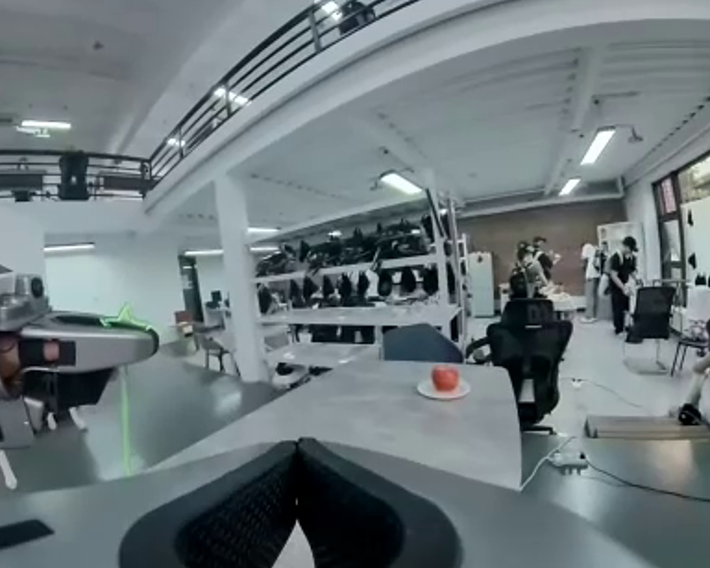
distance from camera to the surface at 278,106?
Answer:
2170 millimetres
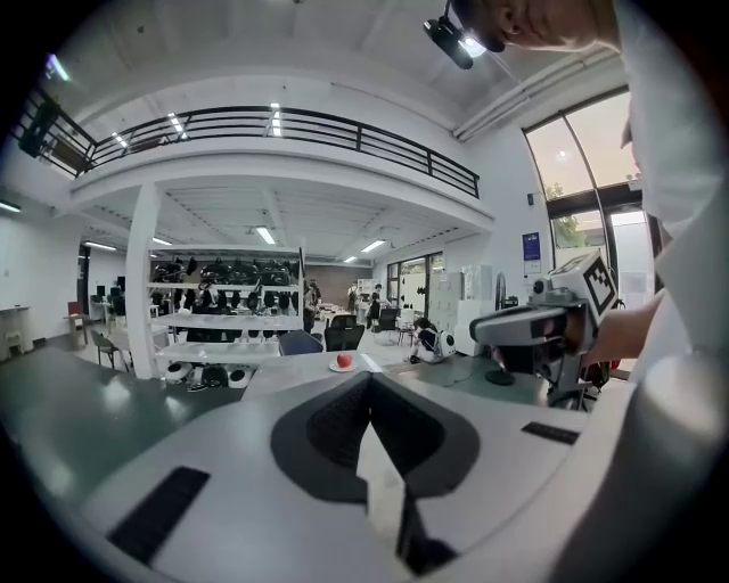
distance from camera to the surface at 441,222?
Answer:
3374 millimetres
